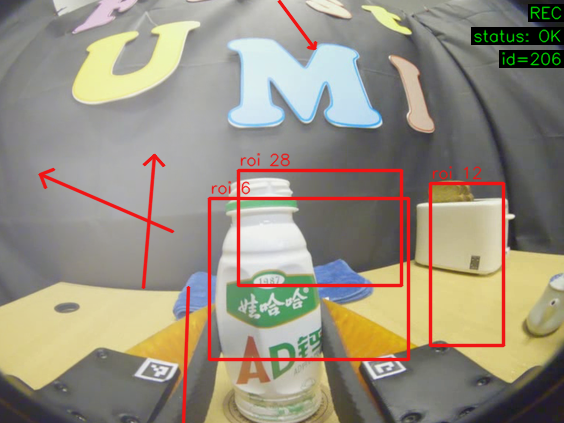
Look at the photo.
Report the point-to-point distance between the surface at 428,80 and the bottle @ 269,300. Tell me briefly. Approximately 0.940 m.
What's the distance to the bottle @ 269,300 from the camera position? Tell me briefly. Around 0.092 m.
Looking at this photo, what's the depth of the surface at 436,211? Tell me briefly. Close to 0.443 m.
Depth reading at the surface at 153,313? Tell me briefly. Estimated at 0.340 m.
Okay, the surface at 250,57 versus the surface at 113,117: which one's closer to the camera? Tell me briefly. the surface at 113,117
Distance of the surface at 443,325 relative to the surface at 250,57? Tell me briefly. Around 0.718 m.
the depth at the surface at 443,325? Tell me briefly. 0.232 m, roughly.
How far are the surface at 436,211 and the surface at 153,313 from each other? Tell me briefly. Best guess: 0.619 m.
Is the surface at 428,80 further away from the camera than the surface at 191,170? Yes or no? Yes.
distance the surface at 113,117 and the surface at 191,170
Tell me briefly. It comes to 0.259 m.
